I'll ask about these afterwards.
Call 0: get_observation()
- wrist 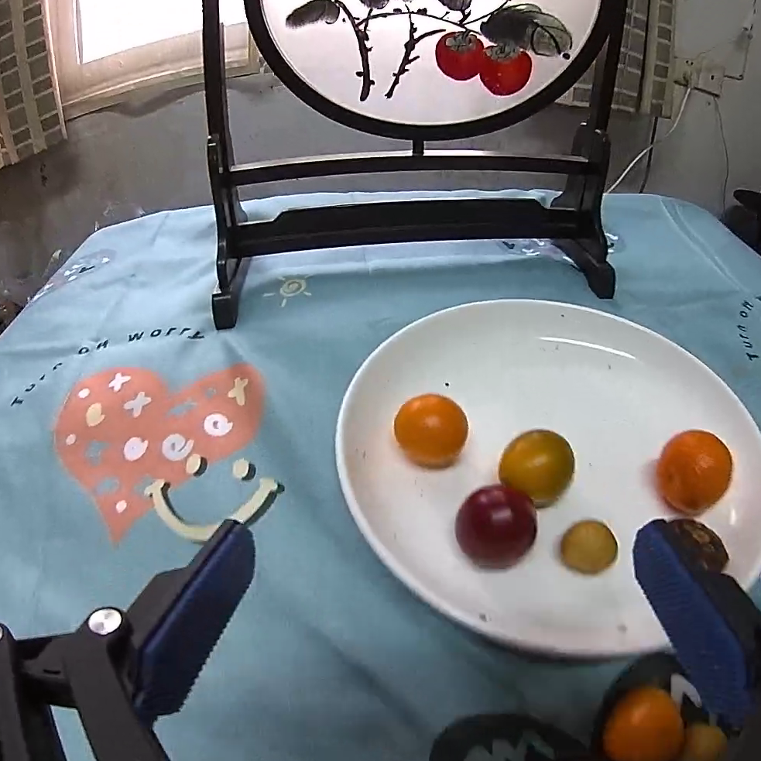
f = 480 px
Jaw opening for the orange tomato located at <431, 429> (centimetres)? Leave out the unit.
3.9

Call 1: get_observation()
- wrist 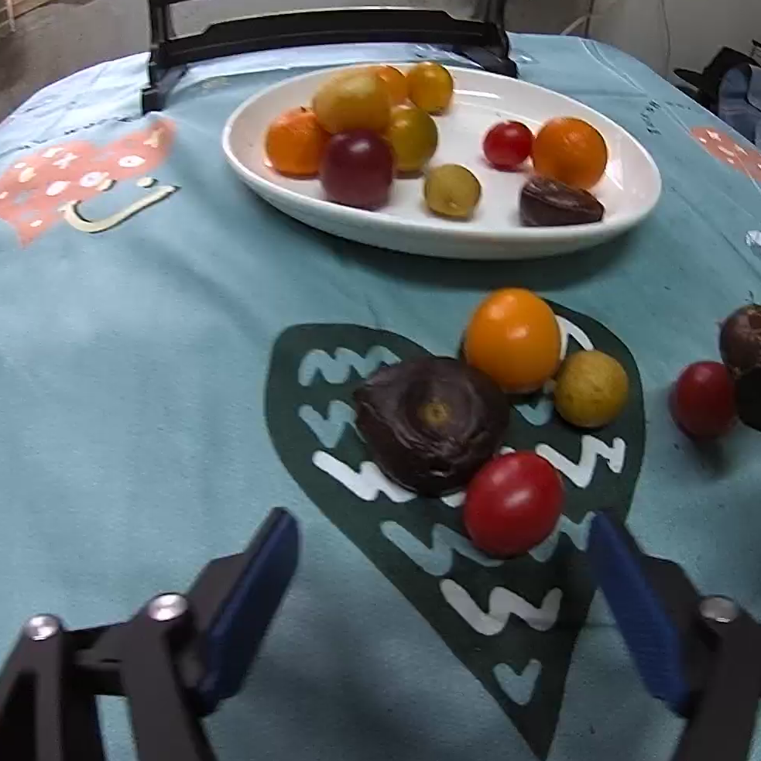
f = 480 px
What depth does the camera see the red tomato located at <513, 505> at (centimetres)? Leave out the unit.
12.4

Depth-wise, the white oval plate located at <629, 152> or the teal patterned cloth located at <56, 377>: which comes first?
teal patterned cloth

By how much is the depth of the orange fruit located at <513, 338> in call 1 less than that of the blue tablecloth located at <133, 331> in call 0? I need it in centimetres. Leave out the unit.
18.2

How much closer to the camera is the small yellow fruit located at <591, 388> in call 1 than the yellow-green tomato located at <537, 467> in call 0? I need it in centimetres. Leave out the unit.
6.8

